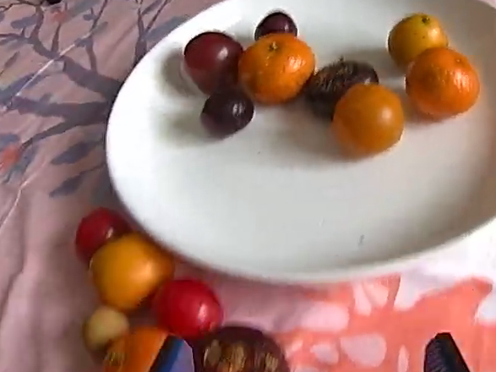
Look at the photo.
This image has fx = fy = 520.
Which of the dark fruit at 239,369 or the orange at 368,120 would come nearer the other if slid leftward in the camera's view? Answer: the orange
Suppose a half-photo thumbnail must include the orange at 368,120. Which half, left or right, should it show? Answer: right
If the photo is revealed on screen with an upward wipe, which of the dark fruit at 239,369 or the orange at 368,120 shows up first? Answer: the dark fruit
